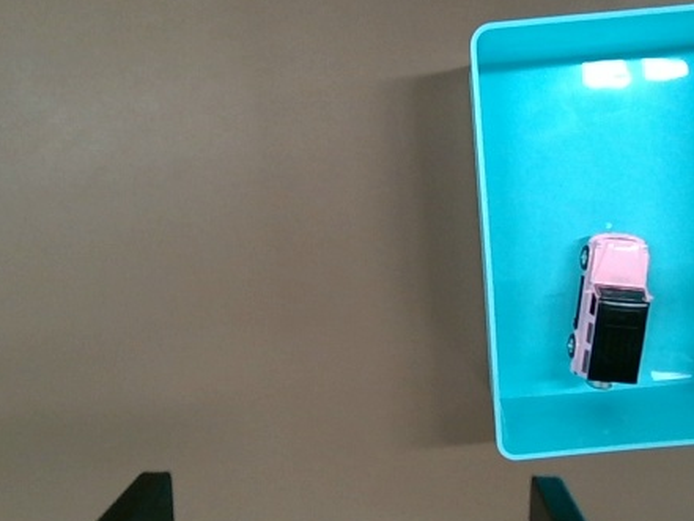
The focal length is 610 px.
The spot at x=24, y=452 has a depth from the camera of 24 inches.
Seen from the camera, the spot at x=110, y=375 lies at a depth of 23 inches.
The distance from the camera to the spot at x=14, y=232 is 22 inches.
